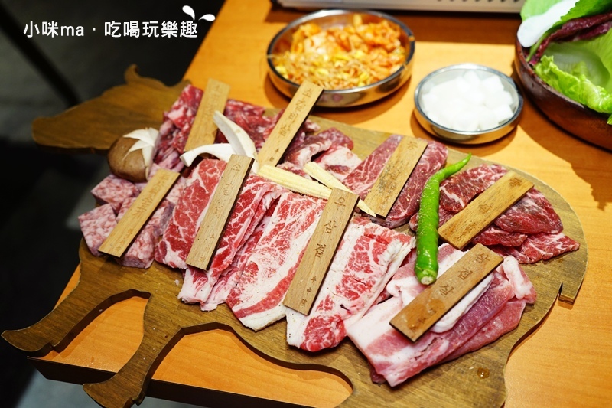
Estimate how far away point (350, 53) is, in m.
0.66
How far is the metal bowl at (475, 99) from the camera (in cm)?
60.1
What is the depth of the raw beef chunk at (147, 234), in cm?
53.0
